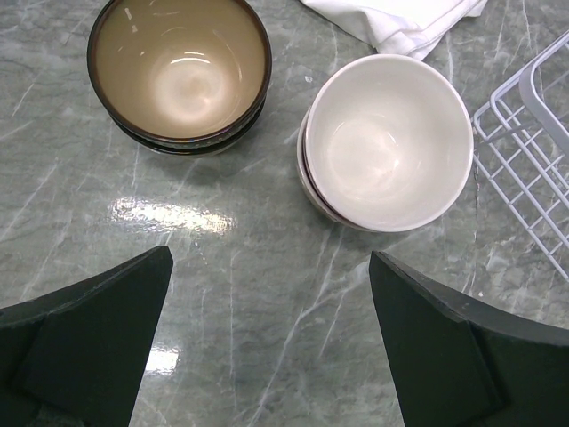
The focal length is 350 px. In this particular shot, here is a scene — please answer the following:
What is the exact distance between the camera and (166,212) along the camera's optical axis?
0.28 metres

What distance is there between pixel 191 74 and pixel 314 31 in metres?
0.14

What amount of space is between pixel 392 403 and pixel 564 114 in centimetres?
34.7

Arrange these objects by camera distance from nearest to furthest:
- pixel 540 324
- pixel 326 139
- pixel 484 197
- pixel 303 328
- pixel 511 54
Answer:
pixel 540 324, pixel 326 139, pixel 303 328, pixel 484 197, pixel 511 54

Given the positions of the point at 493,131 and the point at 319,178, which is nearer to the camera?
the point at 319,178

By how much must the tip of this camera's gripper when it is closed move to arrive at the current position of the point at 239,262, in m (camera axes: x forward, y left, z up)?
(0.138, 0.030, -0.021)

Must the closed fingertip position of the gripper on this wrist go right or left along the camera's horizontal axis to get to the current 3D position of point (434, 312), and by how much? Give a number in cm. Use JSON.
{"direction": "right", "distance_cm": 4.3}

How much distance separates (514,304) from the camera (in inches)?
12.94

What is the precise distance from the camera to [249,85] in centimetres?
24.1

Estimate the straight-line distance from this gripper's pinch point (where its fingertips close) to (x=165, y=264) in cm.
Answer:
4.3

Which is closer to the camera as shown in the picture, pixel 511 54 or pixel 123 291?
pixel 123 291

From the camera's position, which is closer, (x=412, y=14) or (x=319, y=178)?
(x=319, y=178)

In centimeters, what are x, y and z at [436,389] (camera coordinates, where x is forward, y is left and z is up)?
(8.4, -3.8, -4.2)

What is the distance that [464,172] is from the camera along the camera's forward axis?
0.23 m

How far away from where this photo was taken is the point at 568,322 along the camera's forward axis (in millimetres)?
337

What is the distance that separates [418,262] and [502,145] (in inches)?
6.13

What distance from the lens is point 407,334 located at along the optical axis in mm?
104

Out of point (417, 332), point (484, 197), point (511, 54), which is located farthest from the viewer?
point (511, 54)

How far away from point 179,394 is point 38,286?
0.13 metres

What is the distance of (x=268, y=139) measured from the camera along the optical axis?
306 mm

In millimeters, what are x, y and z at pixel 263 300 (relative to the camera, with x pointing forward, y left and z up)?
(287, 16, -70)

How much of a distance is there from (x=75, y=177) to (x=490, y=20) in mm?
435

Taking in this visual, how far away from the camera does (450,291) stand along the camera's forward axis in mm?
99

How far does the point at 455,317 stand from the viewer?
0.08 meters

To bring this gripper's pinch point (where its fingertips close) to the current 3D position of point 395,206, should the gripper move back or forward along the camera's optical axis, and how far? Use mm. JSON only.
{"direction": "forward", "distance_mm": 108}

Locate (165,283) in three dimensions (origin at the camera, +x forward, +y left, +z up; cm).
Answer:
(14.4, 4.9, -2.8)

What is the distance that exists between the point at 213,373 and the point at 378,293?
0.623 feet
